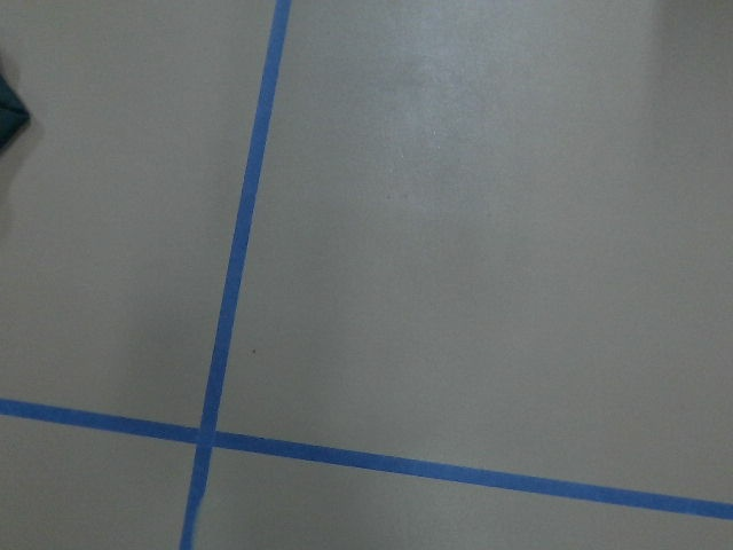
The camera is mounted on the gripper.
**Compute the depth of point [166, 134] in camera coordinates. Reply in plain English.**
The camera is separated from point [166, 134] by 0.346 metres.

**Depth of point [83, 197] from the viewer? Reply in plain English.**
Looking through the camera, point [83, 197] is about 0.342 metres away.

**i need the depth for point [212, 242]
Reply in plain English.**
From the lens, point [212, 242] is about 0.341 metres away.

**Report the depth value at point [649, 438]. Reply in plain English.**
The depth of point [649, 438] is 0.337 metres.

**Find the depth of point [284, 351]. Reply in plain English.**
The range from the camera to point [284, 351] is 0.337 metres.

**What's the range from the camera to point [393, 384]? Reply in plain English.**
From the viewpoint of this photo, point [393, 384] is 0.336 metres away.

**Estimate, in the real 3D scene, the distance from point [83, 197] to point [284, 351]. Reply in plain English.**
A string stretched from point [83, 197] to point [284, 351] would measure 0.164 metres.

